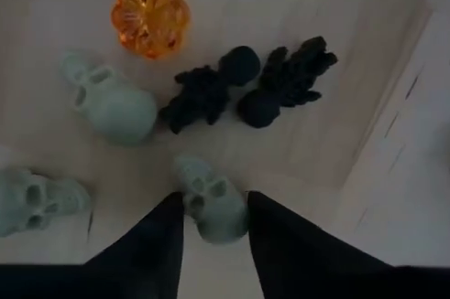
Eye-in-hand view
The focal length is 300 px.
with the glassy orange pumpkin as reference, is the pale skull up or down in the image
down
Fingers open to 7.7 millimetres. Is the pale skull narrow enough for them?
no
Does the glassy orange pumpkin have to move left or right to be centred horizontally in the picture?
right
